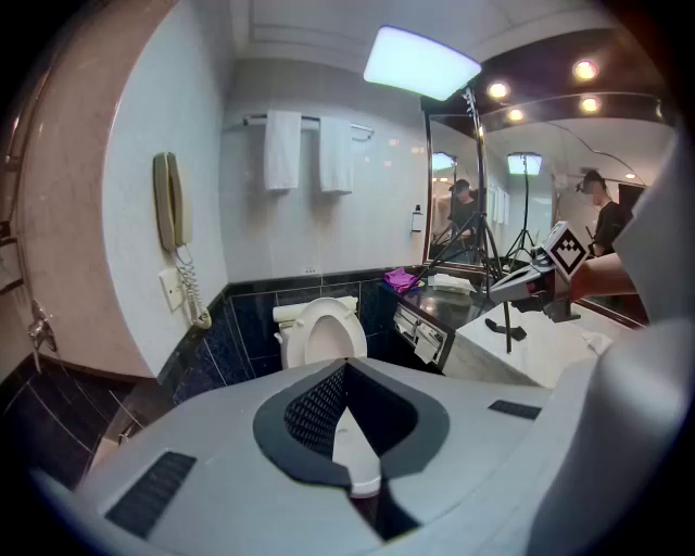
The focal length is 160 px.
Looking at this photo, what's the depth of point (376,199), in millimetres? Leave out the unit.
832

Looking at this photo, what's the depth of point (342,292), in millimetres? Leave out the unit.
916

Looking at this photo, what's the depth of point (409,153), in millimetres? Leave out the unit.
820

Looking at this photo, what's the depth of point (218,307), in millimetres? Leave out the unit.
546

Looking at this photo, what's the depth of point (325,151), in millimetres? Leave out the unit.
609

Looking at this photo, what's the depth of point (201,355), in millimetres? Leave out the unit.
365

